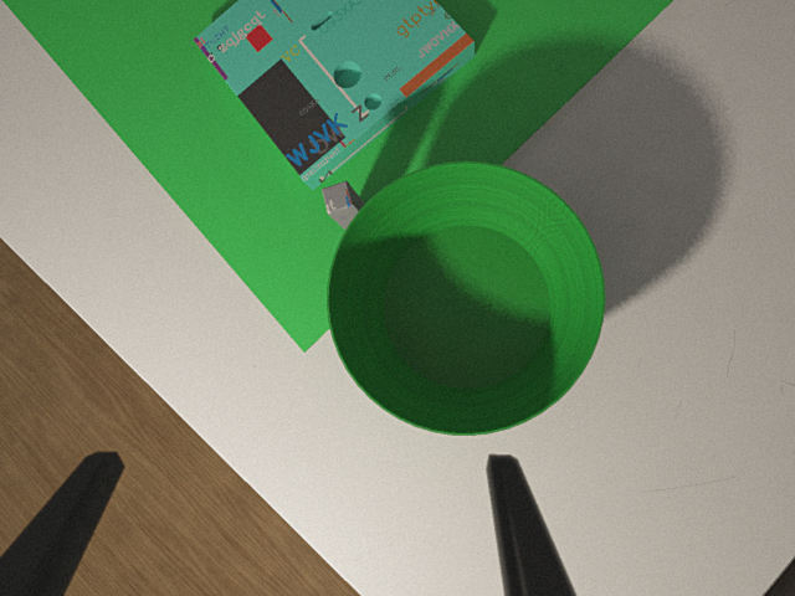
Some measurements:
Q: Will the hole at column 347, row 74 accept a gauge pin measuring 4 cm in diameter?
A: No.
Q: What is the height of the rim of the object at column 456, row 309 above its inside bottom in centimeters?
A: About 6 cm.
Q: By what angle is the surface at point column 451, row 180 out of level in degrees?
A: About 72 degrees.
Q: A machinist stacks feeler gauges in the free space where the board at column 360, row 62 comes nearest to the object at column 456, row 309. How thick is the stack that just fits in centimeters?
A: About 7 cm.
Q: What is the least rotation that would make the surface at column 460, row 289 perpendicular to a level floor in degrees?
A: About 90 degrees.
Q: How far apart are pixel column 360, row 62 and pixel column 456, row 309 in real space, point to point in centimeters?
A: About 18 cm.
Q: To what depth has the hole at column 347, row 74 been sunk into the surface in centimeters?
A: About 1 cm.
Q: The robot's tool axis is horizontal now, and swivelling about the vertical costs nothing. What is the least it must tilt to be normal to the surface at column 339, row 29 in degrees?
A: About 90 degrees.
